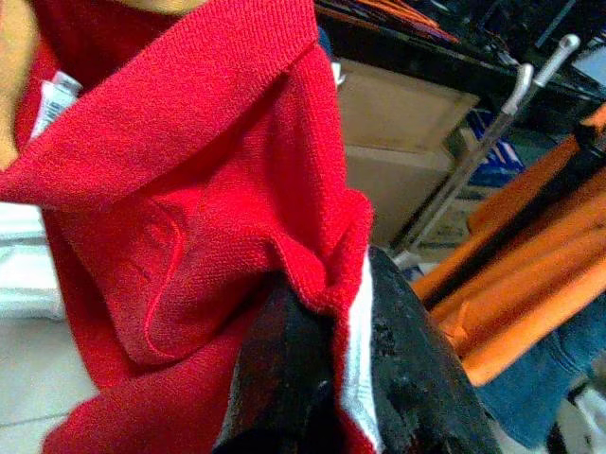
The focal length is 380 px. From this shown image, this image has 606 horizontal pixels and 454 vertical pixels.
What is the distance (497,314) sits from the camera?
1.390ft

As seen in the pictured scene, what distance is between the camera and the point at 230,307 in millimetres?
92

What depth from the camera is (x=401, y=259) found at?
1.040 meters

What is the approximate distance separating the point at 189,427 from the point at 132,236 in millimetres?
59

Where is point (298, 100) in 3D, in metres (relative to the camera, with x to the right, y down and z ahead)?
(-0.001, -0.024, 0.077)

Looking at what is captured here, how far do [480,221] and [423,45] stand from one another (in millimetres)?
381

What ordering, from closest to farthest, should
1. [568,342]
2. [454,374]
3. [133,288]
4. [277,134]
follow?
[454,374]
[277,134]
[133,288]
[568,342]

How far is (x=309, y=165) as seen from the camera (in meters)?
0.076

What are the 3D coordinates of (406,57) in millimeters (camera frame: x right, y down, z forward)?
(208, -324, 752)

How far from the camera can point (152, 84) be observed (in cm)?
8.0

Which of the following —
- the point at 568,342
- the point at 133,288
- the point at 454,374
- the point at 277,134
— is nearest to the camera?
the point at 454,374

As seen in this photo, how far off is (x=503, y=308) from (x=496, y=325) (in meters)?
0.020

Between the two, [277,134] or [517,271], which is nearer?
[277,134]

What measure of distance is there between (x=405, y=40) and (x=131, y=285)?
74.3 cm

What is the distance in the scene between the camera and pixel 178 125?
8.4 centimetres

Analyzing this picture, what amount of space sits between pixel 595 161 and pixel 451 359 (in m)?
0.461

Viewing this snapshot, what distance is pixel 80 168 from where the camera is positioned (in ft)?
0.277

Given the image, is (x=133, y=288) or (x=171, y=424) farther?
(x=133, y=288)

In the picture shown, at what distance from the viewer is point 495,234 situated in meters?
0.515

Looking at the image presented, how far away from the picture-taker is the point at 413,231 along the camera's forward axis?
100.1cm

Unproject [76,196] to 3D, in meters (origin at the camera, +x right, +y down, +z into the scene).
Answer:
(-0.053, -0.006, 0.090)

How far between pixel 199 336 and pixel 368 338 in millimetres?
57

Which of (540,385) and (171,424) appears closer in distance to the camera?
(171,424)
